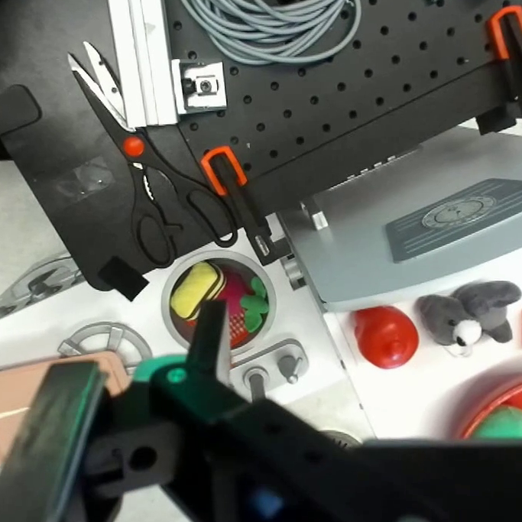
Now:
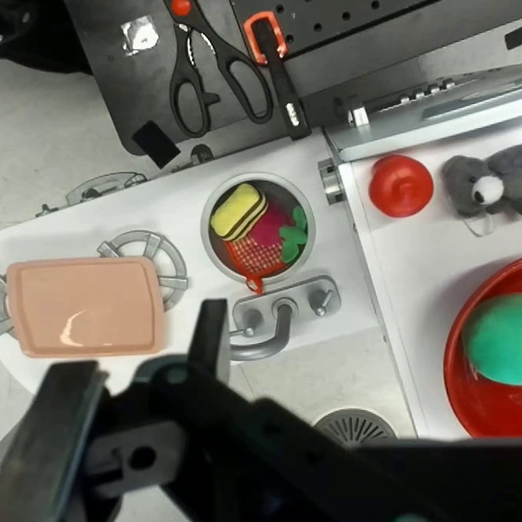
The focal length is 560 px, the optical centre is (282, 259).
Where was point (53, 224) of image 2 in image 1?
[5, 328]
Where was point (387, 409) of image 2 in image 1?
[354, 428]
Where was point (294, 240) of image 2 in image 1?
[256, 309]
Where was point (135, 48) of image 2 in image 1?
[90, 190]
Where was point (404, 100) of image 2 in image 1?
[350, 176]
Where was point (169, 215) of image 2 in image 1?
[127, 304]
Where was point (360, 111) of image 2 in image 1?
[318, 215]
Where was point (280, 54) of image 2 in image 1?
[240, 183]
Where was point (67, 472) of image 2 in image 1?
on the gripper
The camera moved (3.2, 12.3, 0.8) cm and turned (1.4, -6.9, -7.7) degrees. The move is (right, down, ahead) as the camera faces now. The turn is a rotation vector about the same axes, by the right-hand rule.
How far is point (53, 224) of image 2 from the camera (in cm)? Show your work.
Same point in image 1: (5, 328)
Lens distortion: small
Corrected for the turn = (5, 328) rotated by (-1.4, 6.9, 7.7) degrees = (77, 306)
Disparity in y = 306 - 224 = 82 px
Pixels from centre = 306 - 259 = 47 px
Depth = (focal length * move down - pixels from centre * move ahead) / disparity = (560 * 12.3 - 47 * 0.8) / 82 = (6888 - 37.6) / 82 = 6850.4 / 82 = 83.5 cm
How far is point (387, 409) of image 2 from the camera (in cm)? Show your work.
Same point in image 1: (354, 428)
Lens distortion: small
Corrected for the turn = (354, 428) rotated by (-1.4, 6.9, 7.7) degrees = (399, 460)
Disparity in y = 460 - 409 = 51 px
Pixels from centre = 460 - 259 = 201 px
Depth = (focal length * move down - pixels from centre * move ahead) / disparity = (560 * 12.3 - 201 * 0.8) / 51 = (6888 - 160.8) / 51 = 6727.2 / 51 = 131.9 cm
